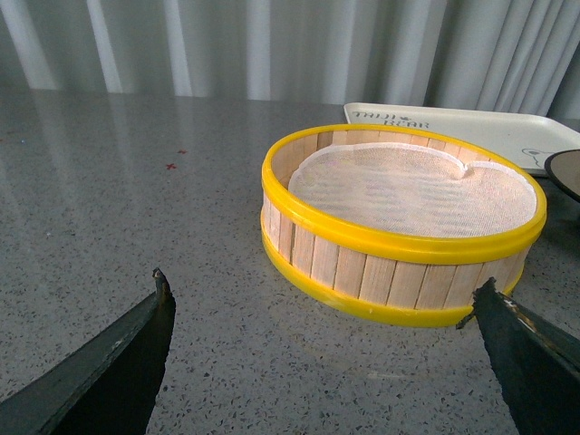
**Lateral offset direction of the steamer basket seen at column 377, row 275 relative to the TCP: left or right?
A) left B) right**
B

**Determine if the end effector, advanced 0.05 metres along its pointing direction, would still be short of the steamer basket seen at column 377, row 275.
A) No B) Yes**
B

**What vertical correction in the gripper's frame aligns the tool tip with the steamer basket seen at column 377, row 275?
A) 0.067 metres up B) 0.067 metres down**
B

